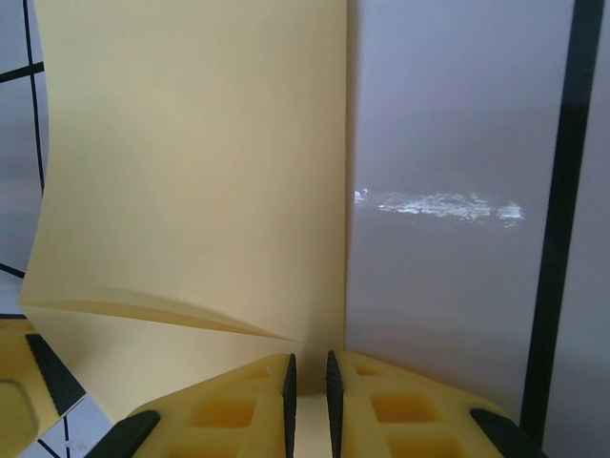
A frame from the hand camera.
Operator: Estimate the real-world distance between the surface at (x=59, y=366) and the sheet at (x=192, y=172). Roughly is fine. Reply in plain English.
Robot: About 8 centimetres.
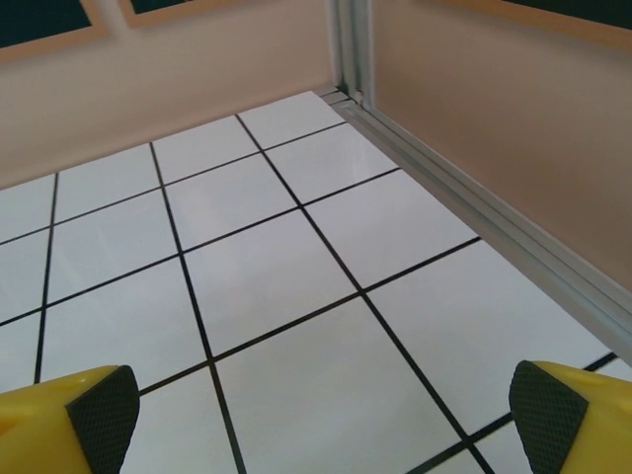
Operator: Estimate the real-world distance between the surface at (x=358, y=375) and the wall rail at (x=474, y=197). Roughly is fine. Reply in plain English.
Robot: About 18 centimetres.
